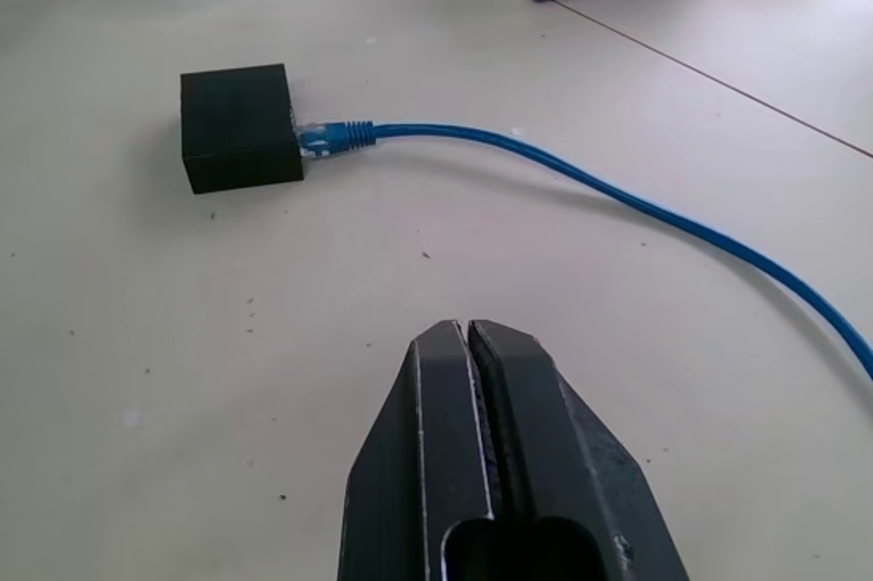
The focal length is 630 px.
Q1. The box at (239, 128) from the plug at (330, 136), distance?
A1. Best guess: 34 millimetres.

